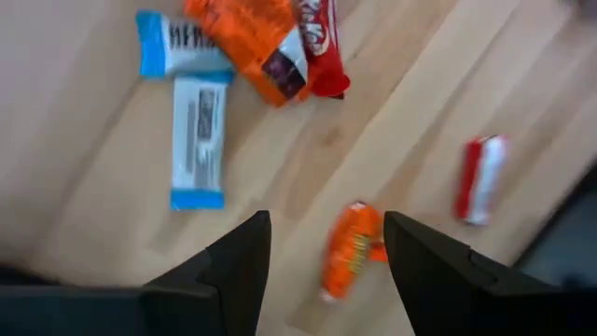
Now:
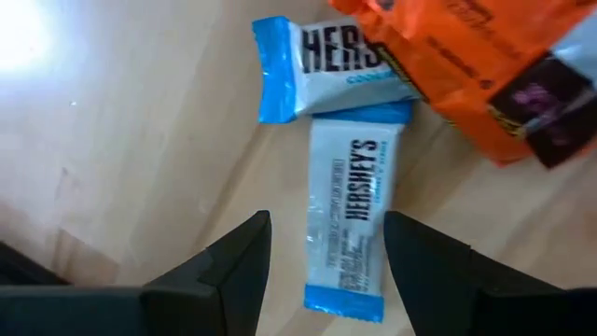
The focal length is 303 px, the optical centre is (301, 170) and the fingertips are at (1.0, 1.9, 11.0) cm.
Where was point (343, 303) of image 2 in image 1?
[198, 199]
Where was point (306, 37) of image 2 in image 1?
[172, 27]
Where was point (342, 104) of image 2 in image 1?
[193, 68]
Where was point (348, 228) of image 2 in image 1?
[199, 143]
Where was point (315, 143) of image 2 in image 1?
[177, 92]
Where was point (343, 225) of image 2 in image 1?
[196, 142]
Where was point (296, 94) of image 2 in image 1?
[165, 60]
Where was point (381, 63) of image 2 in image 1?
[214, 47]
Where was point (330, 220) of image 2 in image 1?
[188, 139]
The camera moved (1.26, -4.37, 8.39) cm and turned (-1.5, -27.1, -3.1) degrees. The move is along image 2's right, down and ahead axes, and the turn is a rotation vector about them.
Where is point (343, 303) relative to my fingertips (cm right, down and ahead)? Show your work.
In image 1: (198, 199)
Lens distortion: small
Corrected for the turn = (198, 199) rotated by (1.5, 27.1, 3.1) degrees = (344, 188)
Parallax in y = 188 - 303 = -115 px
Pixels from centre = 188 - 170 = 18 px
Depth = (focal length · move down - pixels from centre · move ahead) / parallax = (303 · (-4.37) - 18 · 8.39) / (-115) = (-1324.11 - 151.02) / (-115) = -1475.13 / (-115) = 12.8 cm
Right of the camera = (x - centre x) · depth / focal length = (343 - 301) · 12.8 / 303 = 1.8 cm
Down from the camera = (y - centre y) · depth / focal length = (303 - 170) · 12.8 / 303 = 5.6 cm
Offset = (right, down, depth) - fingertips = (1.8, 5.6, 12.8) - (1.0, 1.9, 11.0) = (0.8, 3.7, 1.8) cm
Between the fingers? no
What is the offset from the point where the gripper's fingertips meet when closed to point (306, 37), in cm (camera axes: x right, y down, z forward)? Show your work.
In image 1: (172, 27)
Lens distortion: small, but there's too little parallax to triangulate reliably
Depth by eye ≈ 9.3 cm
Right of the camera = (x - centre x) · depth / focal length = (306 - 301) · 9.3 / 303 = 0.2 cm
Down from the camera = (y - centre y) · depth / focal length = (37 - 170) · 9.3 / 303 = -4.1 cm
Offset = (right, down, depth) - fingertips = (0.2, -4.1, 9.3) - (1.0, 1.9, 11.0) = (-0.8, -6.0, -1.7) cm
Between the fingers? no
